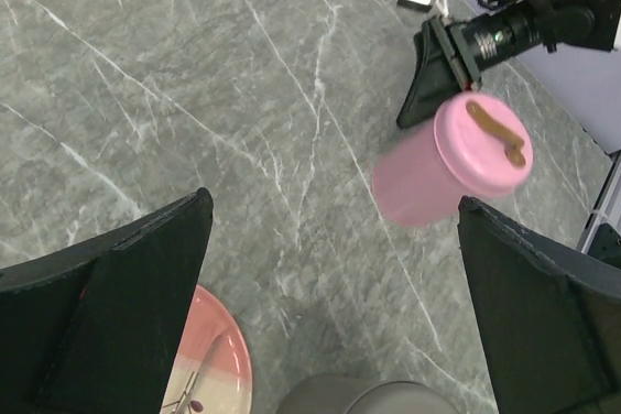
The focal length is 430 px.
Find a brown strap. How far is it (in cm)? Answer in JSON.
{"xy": [512, 141], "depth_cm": 42.0}
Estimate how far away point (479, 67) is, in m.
0.494
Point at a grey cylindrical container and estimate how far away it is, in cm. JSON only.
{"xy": [319, 394], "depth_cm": 34.7}
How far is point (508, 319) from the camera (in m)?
0.103
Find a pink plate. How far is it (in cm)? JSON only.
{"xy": [211, 372], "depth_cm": 38.0}
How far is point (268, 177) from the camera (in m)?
0.483
